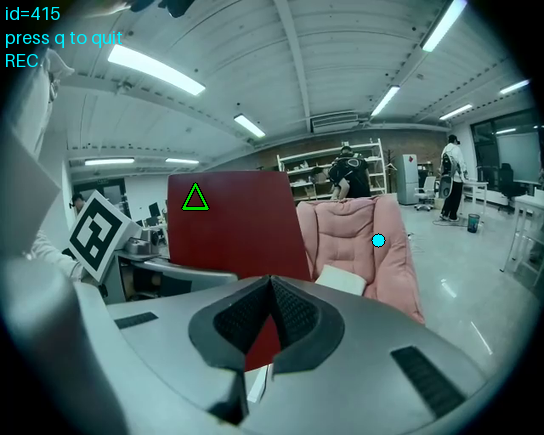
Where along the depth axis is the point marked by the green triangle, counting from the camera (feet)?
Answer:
0.4
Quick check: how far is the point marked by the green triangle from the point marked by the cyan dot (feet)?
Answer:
2.6
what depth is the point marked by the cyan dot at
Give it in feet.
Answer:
1.8
